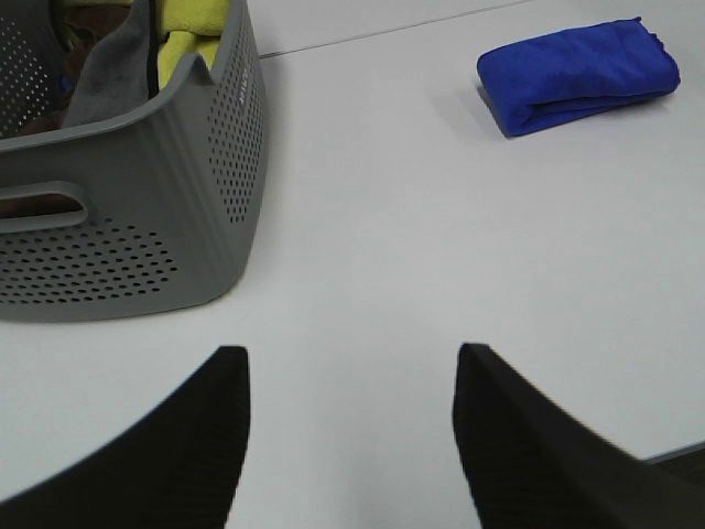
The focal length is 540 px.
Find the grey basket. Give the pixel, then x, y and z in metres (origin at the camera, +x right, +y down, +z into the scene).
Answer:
[166, 220], at (-0.124, -0.013, 0.367)

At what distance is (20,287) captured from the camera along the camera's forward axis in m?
0.409

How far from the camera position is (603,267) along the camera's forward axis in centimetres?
43.8

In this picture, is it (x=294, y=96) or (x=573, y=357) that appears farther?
(x=294, y=96)

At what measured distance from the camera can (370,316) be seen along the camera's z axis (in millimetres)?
431

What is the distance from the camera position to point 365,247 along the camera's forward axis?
47.7 cm

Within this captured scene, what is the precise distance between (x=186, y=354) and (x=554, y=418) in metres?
0.382

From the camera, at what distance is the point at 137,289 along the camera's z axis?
42.2 cm

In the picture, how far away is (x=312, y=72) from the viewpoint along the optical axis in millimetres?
663

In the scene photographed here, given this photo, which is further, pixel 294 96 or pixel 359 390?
pixel 294 96

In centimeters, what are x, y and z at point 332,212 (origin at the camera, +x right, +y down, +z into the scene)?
(-1.7, -2.7, 50.9)

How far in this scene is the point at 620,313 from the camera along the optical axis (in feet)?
1.346

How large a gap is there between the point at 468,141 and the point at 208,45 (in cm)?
26.5

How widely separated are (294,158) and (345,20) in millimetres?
273

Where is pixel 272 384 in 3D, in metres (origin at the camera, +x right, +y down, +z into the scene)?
(-0.058, 0.106, 0.403)

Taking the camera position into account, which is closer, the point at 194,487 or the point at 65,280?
the point at 194,487

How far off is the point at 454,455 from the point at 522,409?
0.294 meters

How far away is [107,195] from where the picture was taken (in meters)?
0.338
